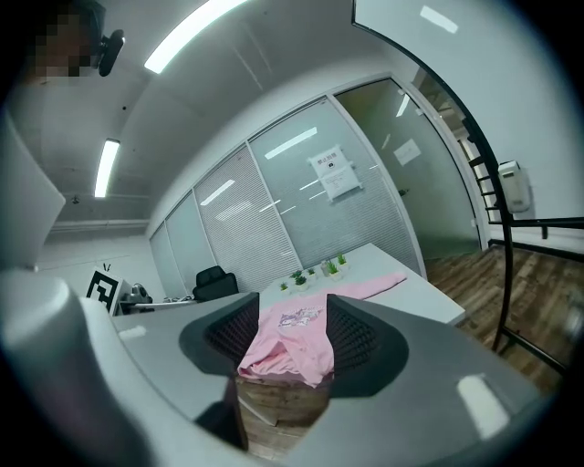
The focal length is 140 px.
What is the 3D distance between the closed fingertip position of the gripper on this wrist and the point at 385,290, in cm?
49.3

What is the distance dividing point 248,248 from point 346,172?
1311mm

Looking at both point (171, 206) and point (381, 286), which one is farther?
point (171, 206)

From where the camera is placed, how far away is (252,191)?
1500 millimetres

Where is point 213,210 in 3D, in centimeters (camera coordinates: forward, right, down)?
(168.7, -103.9, -23.6)

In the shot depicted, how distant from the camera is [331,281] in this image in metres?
0.745

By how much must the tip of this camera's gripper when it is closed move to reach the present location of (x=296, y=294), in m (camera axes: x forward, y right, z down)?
(0.688, 0.031, 0.352)

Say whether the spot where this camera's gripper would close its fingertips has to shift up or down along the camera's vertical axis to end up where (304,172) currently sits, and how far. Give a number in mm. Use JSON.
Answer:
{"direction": "up", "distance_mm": 607}

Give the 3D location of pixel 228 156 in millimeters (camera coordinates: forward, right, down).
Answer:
(1582, -824, -928)

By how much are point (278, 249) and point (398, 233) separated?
1.190 m

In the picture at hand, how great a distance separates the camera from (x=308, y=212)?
1336 millimetres

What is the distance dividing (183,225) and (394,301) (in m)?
2.629

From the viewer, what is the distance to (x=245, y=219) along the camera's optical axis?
1.541 metres

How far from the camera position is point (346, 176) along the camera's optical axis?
1199mm

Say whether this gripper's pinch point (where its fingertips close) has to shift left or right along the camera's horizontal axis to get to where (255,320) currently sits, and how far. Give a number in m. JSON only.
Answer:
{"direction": "left", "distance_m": 0.020}

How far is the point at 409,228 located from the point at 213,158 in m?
2.482

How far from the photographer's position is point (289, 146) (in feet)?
4.449

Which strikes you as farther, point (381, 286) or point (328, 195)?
point (328, 195)

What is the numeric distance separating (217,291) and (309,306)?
1.317 meters

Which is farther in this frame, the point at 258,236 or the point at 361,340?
the point at 258,236

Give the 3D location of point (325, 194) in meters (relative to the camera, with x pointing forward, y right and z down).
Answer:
(1.280, 0.317, -0.318)

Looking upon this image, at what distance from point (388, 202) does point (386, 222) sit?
178mm

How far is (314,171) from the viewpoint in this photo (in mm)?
1298

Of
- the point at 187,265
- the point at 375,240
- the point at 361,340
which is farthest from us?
the point at 187,265

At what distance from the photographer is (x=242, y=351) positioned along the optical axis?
0.066 meters

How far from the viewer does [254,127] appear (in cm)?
148.2

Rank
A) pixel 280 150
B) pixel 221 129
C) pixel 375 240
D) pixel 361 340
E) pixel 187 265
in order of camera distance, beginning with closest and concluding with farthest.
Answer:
pixel 361 340, pixel 375 240, pixel 280 150, pixel 221 129, pixel 187 265
